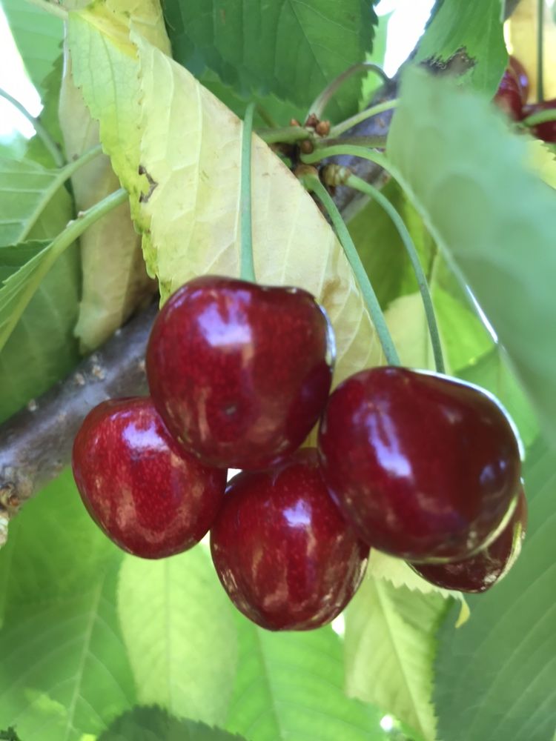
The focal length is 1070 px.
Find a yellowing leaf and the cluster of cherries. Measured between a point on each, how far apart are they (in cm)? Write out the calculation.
Yellowing leaf: at (209, 183), depth ≈ 15.2 cm
Cluster of cherries: at (284, 490), depth ≈ 13.7 cm
Gap across the image ≈ 4.4 cm
Depth gap = 15.2 - 13.7 = 1.5 cm
Straight-line distance = √(gap across the image² + depth gap²) = √(4.4² + 1.5²) = 4.6 cm
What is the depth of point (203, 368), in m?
0.125
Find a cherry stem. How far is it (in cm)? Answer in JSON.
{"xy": [411, 256], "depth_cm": 16.3}
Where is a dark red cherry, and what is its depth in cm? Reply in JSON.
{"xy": [419, 462], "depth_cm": 12.4}
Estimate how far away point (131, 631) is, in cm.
21.6
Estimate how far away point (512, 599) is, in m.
0.214
